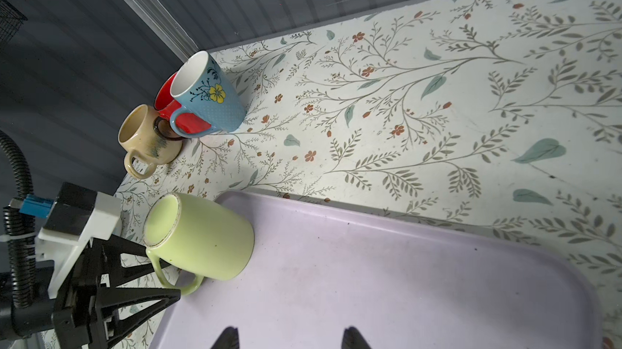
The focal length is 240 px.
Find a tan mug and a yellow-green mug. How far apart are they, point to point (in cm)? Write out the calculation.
Tan mug: at (147, 136), depth ≈ 43.9 cm
Yellow-green mug: at (198, 235), depth ≈ 24.8 cm
Gap in the image plane ≈ 21.7 cm
Depth gap = 43.9 - 24.8 = 19.1 cm
Total distance = sqrt(gap in the image plane^2 + depth gap^2) = sqrt(21.7^2 + 19.1^2) = 28.9 cm
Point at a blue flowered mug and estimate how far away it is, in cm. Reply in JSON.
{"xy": [202, 89], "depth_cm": 35.5}
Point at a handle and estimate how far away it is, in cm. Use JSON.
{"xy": [185, 290], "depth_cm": 30.9}
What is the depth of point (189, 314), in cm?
31.8
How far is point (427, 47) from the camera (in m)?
0.294
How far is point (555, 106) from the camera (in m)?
0.205
